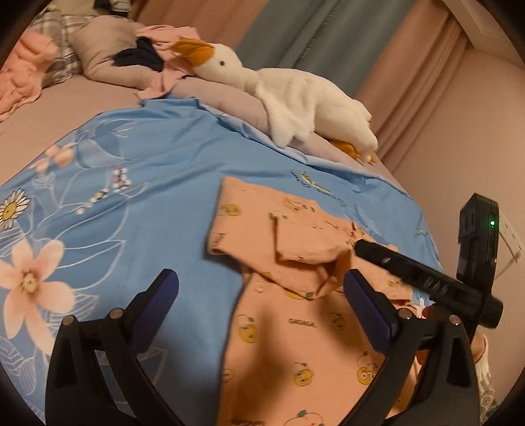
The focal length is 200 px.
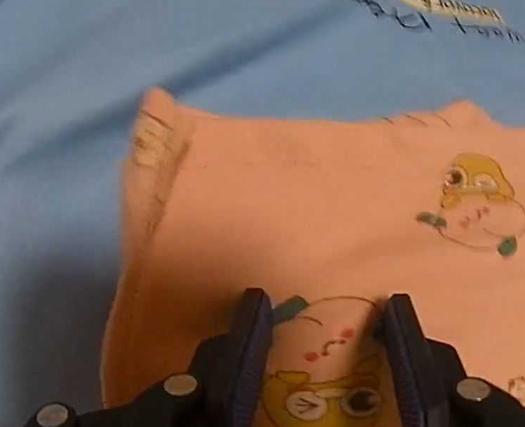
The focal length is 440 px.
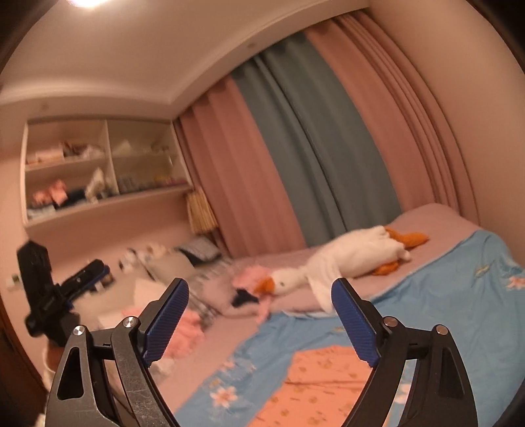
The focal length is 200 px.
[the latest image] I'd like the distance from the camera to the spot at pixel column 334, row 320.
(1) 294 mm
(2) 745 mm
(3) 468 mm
(2) 745 mm

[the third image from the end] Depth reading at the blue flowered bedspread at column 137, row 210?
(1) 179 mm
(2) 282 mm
(1) 179 mm

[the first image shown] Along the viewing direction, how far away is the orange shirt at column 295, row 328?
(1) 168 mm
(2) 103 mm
(1) 168 mm

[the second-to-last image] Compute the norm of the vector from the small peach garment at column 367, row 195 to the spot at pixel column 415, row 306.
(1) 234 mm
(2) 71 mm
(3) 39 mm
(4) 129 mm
(3) 39 mm

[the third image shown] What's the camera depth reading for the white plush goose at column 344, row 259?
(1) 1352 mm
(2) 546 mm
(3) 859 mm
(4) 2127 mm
(3) 859 mm

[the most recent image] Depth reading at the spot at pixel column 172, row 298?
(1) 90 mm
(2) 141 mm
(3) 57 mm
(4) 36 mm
(1) 90 mm

